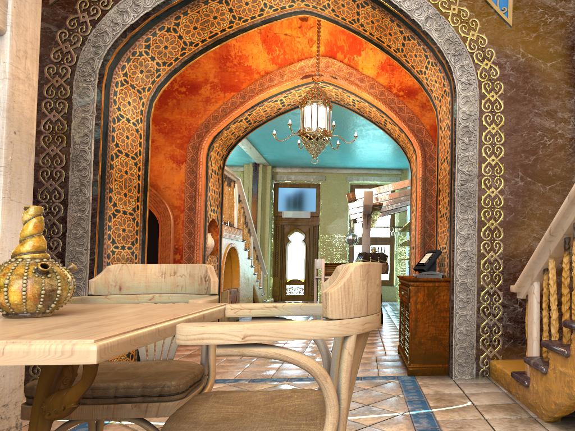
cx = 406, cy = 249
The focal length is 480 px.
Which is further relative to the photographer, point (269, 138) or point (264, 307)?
point (269, 138)

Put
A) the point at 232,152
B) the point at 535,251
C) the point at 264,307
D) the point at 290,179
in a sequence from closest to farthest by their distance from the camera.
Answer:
the point at 264,307 → the point at 535,251 → the point at 232,152 → the point at 290,179

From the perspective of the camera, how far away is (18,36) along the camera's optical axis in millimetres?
2781

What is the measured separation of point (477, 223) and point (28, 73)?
3.79 metres

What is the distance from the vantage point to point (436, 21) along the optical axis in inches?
197

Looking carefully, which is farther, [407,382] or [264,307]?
[407,382]

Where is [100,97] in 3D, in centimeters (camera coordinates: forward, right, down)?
(479, -305, -153)

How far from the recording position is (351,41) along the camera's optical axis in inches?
312

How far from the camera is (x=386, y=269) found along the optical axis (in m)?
9.46

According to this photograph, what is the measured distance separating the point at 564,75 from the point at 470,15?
3.98 ft

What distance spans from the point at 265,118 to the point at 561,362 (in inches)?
297

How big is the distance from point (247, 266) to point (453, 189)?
7.51 m

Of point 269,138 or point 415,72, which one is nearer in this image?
point 415,72

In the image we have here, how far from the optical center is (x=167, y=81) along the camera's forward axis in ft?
19.3

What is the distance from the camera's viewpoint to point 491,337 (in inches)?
199

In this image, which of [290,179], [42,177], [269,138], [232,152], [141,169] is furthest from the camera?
[290,179]

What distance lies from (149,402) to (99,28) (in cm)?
438

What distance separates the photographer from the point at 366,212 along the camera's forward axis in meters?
10.3

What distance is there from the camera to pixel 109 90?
4926 millimetres

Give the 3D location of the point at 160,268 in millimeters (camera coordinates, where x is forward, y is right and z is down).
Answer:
(2631, -1329, 103)

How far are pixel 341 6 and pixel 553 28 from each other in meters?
2.45

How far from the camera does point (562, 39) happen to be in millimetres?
5252

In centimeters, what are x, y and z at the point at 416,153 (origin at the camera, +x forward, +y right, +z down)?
(836, 21, -168)
